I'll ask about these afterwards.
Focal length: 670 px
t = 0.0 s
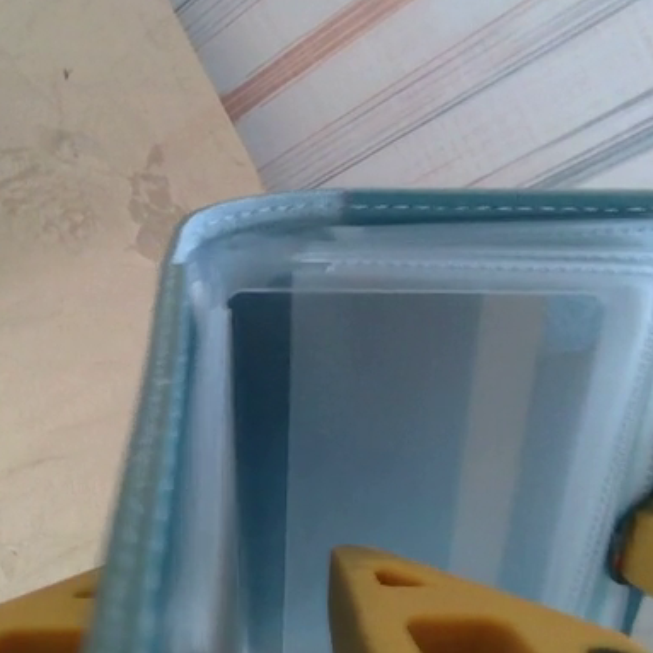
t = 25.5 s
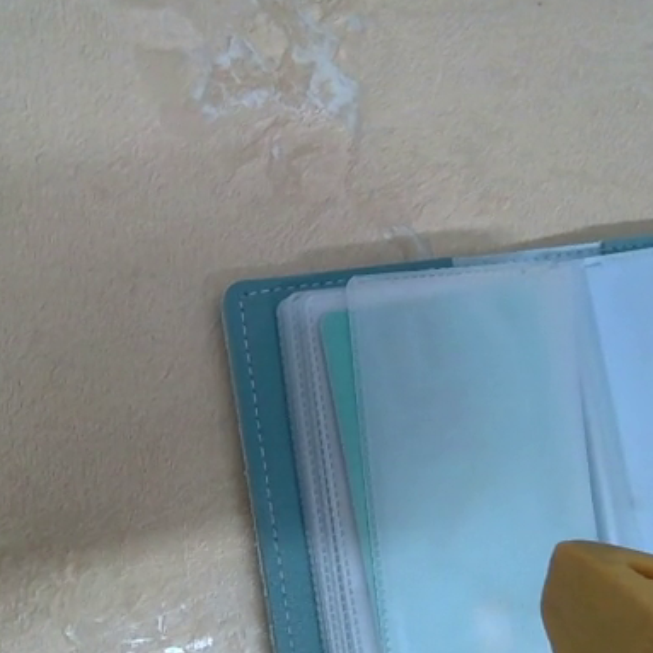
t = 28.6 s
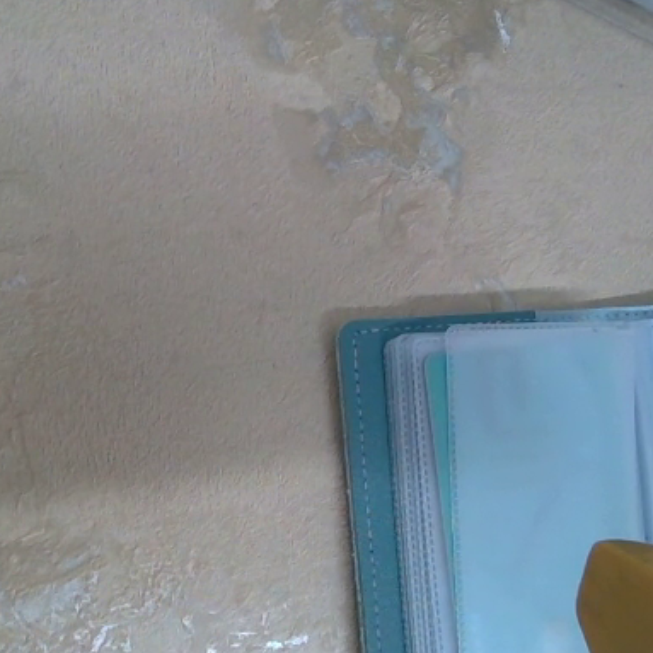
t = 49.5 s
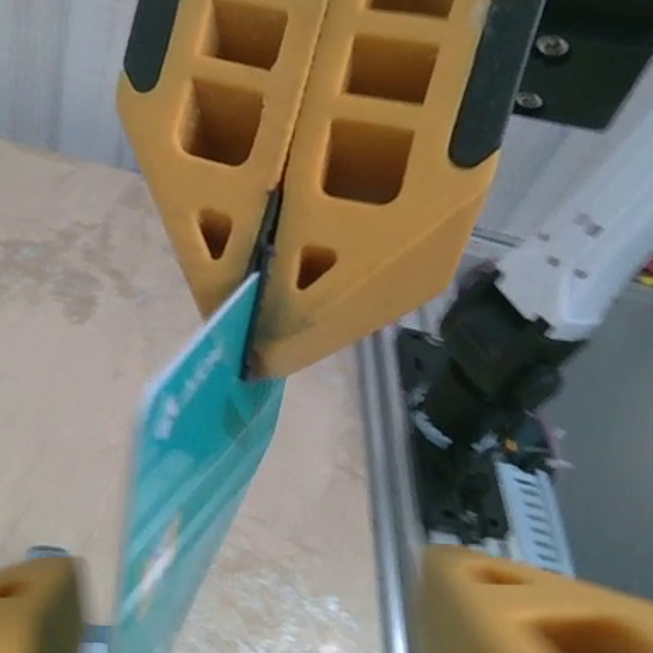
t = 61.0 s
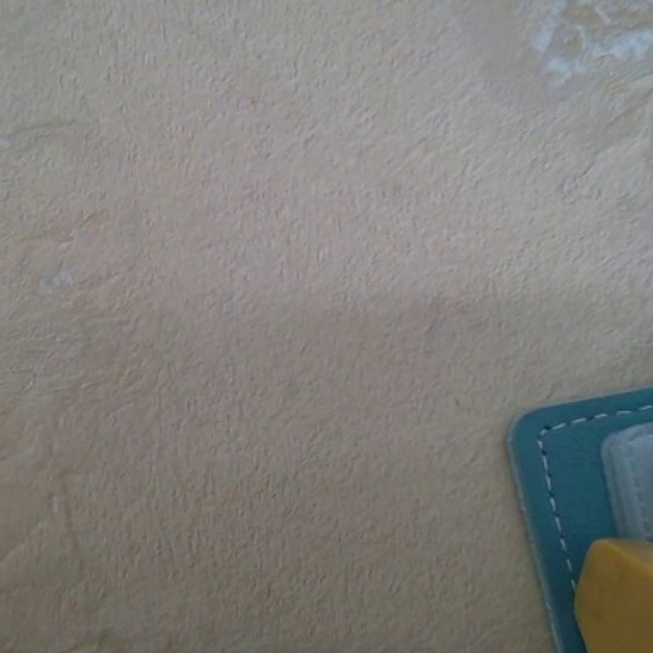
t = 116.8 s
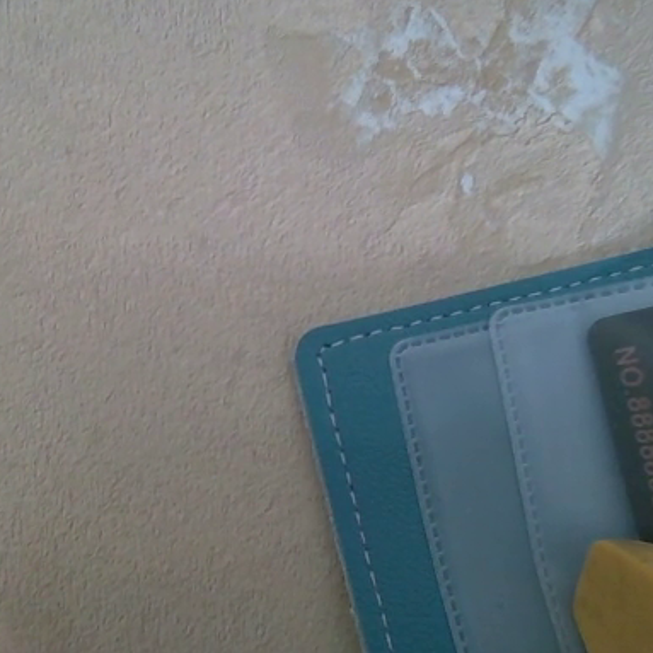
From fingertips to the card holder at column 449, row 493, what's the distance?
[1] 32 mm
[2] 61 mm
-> [1]
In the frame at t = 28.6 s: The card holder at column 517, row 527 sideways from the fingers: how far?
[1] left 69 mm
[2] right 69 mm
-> [2]
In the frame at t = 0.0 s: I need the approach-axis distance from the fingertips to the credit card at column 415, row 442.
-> 21 mm
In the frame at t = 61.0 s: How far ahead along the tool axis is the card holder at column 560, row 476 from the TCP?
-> 7 mm
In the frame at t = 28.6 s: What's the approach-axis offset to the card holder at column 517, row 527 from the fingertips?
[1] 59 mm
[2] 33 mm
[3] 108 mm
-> [1]
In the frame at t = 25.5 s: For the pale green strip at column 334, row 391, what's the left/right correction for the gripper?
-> right 20 mm
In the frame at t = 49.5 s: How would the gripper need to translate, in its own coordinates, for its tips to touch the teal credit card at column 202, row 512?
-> left 6 mm, up 10 mm and forward 2 mm
